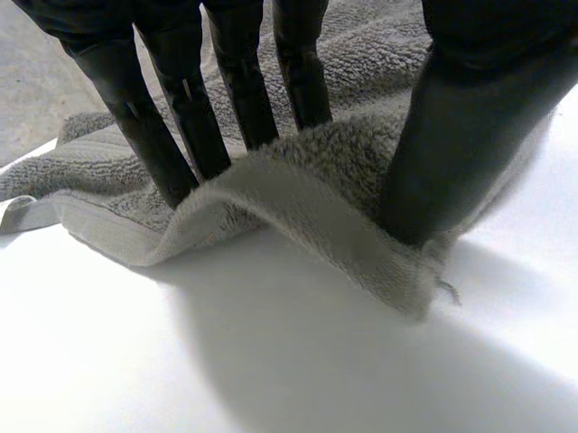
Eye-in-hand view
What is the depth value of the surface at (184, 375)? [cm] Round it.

12 cm

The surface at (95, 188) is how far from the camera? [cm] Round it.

21 cm

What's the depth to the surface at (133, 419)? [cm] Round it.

11 cm

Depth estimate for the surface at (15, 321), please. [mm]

156 mm

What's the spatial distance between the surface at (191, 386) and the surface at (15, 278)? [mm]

124 mm

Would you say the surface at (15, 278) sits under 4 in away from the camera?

no

